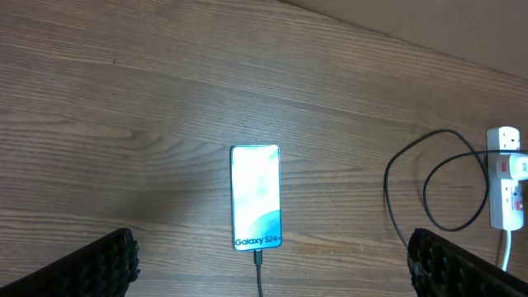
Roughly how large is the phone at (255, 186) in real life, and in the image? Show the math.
Physical size: about 15.7 cm
Opposite edges: (255, 145), (257, 249)
Size in the image = sqrt((257 - 255)^2 + (249 - 145)^2) = 104 px
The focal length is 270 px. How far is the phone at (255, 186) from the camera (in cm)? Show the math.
Depth = focal length * physical size / size in the image = 270 * 15.7 / 104 = 40.8 cm
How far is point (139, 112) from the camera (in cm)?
37.8
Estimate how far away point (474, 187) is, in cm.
54.1
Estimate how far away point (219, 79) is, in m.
0.41
